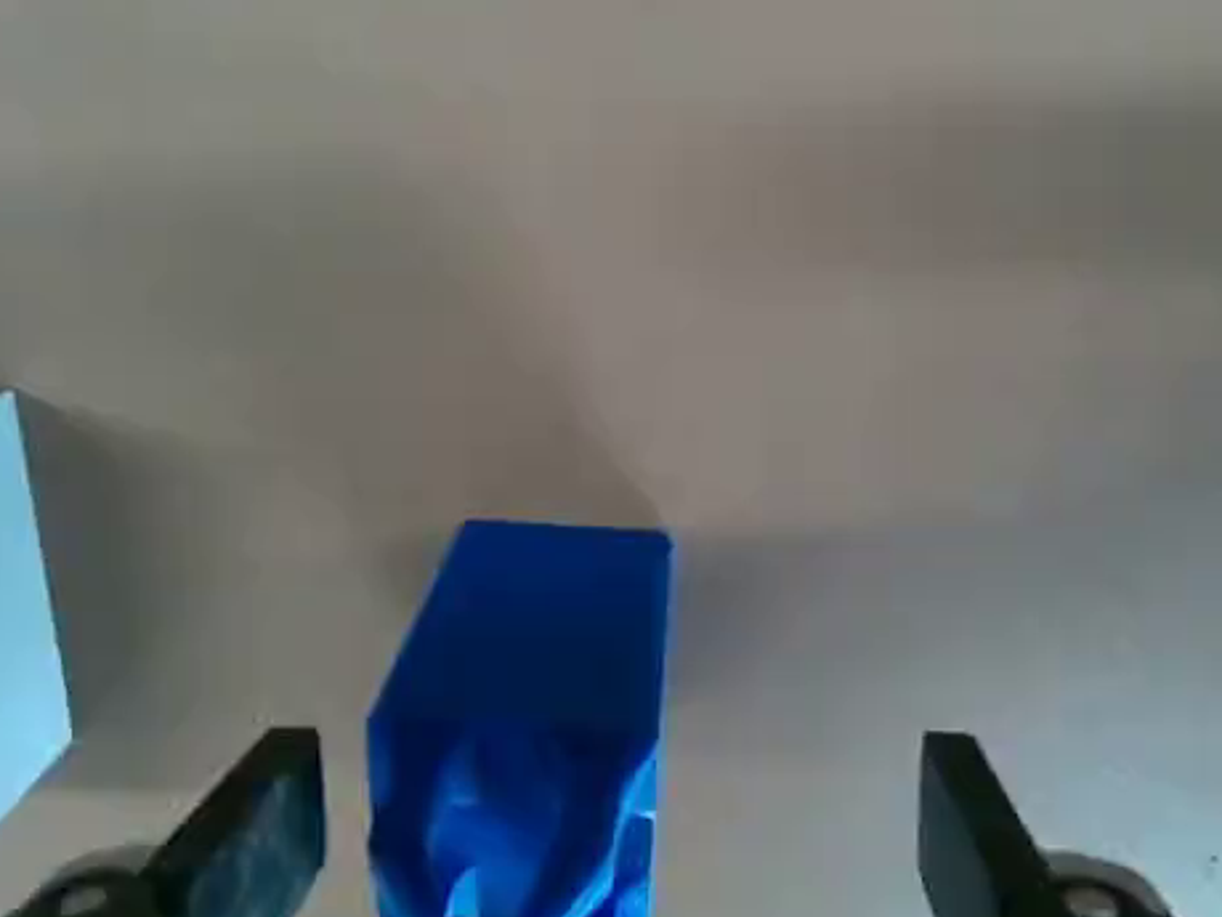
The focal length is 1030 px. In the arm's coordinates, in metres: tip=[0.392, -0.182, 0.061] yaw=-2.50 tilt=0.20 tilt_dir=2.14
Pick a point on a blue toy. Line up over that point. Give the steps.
Blue toy: pixel (519, 769)
Spot straight below the gripper: (627, 747)
Offset right in the picture ≈ -0.016 m
Offset up in the picture ≈ -0.001 m
Picture right, in the arm's axes = (cos(yaw), sin(yaw)) = (cos(-2.50), sin(-2.50)) = (-0.801, -0.598)
Picture up, in the arm's axes = (-sin(yaw), cos(yaw)) = (0.598, -0.801)
Move = offset right × picture right + offset up × picture up = -0.016 × (-0.801, -0.598) + (-0.001) × (0.598, -0.801) = (0.012, 0.010) m
Target = tip + move = (0.392, -0.182) + (0.012, 0.010) = (0.404, -0.172) m
Length of the move = √(0.012² + 0.010²) = 0.016 m
Lined up already (within 0.02 m)? 0.016 < 0.02, so yes
